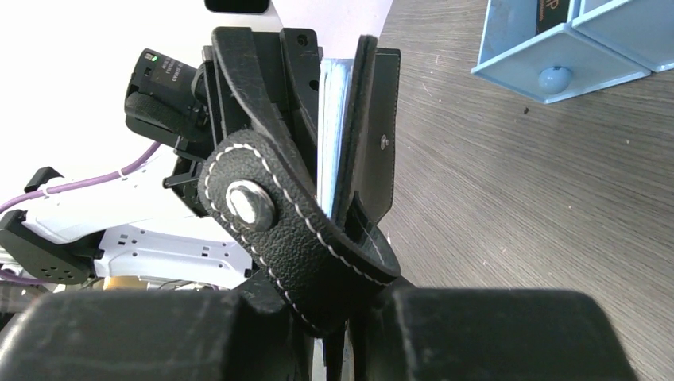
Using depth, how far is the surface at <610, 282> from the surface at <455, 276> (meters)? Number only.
0.133
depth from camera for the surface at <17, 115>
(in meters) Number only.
0.612
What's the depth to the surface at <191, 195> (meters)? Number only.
0.334
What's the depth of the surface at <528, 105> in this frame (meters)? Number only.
0.291
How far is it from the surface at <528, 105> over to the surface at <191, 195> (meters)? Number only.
0.318
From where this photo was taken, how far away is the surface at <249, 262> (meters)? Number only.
0.507
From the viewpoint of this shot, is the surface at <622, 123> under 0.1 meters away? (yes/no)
no
